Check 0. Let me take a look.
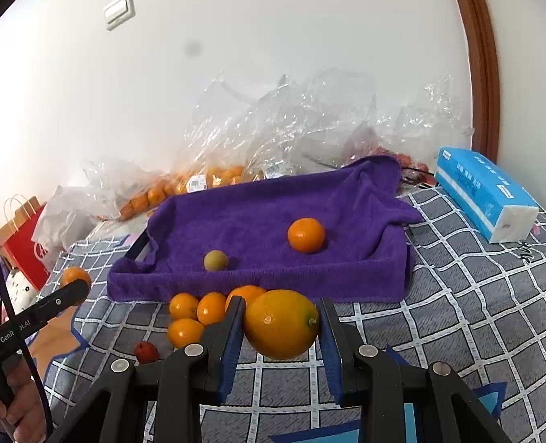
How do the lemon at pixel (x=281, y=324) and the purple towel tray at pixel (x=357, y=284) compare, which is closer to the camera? the lemon
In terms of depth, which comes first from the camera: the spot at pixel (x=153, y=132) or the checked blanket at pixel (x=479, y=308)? the checked blanket at pixel (x=479, y=308)
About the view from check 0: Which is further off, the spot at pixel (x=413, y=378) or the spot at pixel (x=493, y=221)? the spot at pixel (x=493, y=221)
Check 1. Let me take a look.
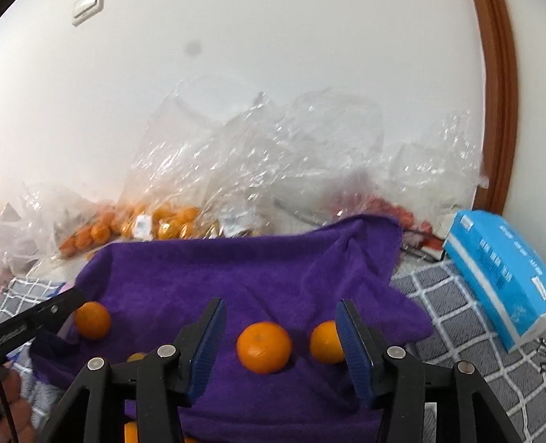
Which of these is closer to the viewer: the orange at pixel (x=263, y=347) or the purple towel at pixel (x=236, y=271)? the orange
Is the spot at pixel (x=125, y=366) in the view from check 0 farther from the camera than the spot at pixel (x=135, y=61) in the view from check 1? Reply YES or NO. NO
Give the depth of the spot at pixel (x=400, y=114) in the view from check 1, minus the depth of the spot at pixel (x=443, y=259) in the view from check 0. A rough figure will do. 0.14 m
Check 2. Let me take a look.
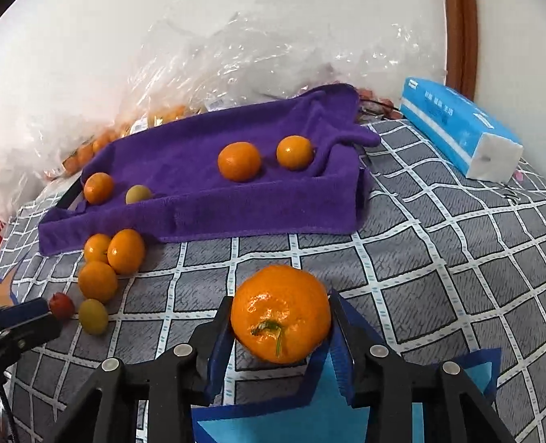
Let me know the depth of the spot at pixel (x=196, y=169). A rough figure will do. 0.26 m
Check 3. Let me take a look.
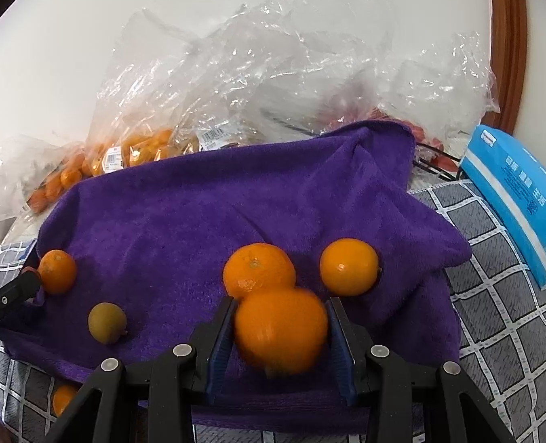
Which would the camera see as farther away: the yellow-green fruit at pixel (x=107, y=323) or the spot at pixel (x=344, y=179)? the spot at pixel (x=344, y=179)
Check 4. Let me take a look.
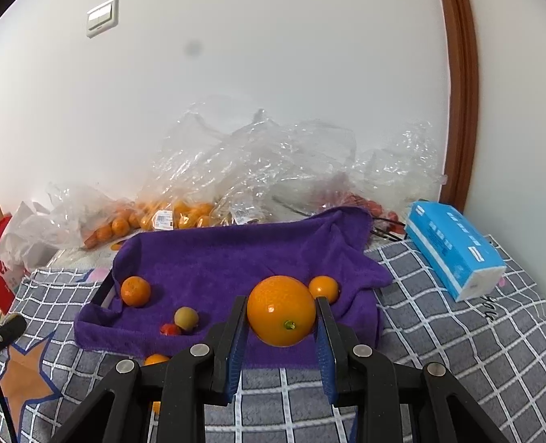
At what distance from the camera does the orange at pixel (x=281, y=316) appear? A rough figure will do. 0.10 m
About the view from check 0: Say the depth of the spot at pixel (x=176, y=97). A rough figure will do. 0.47 m
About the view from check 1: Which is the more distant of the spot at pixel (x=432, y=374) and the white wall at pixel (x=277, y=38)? the white wall at pixel (x=277, y=38)
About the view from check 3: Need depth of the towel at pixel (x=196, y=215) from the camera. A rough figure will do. 0.21 m
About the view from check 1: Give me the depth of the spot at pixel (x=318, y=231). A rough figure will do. 0.28 m
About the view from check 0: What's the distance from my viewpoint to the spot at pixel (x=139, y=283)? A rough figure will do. 0.25 m
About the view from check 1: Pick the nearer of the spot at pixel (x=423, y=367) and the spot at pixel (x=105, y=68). the spot at pixel (x=423, y=367)
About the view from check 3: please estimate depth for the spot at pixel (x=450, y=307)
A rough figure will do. 0.09 m
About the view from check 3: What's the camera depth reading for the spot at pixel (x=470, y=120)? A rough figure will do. 0.31 m
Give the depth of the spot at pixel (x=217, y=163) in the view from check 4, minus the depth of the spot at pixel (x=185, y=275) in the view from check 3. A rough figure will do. 0.28 m
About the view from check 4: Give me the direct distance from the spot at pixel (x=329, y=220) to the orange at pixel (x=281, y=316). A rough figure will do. 0.28 m
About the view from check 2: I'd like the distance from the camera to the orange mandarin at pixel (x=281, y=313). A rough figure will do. 0.09 m
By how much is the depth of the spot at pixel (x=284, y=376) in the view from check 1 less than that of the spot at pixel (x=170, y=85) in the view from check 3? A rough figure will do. 0.11 m
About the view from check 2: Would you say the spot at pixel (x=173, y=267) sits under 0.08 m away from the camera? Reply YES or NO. NO
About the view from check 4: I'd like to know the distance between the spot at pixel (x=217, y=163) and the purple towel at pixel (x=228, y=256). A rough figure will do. 0.18 m
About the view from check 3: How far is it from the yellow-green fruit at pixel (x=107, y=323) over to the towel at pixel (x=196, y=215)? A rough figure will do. 0.12 m
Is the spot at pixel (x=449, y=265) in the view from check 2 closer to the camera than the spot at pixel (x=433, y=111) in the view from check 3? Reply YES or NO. YES
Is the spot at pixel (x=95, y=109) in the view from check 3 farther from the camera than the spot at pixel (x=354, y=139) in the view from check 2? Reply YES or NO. YES
